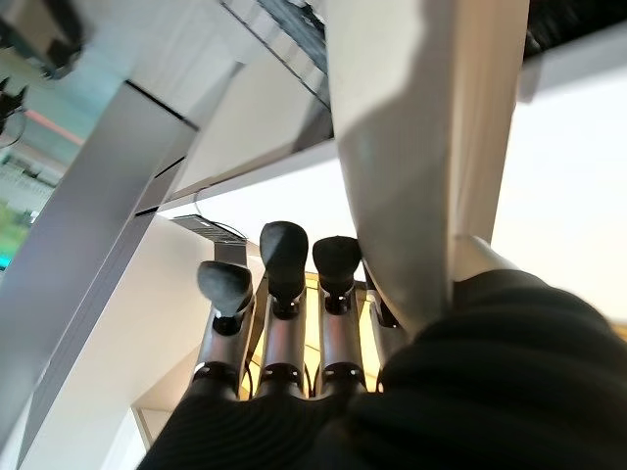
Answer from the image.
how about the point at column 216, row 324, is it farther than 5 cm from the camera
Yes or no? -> yes
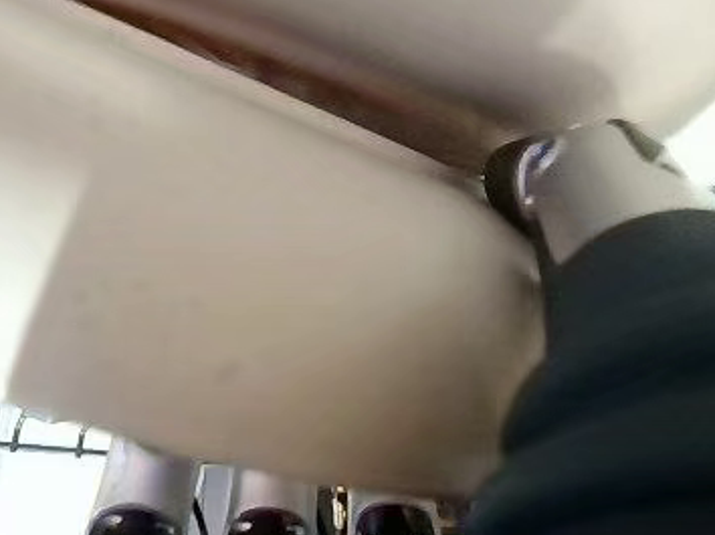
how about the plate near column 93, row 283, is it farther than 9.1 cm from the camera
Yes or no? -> no
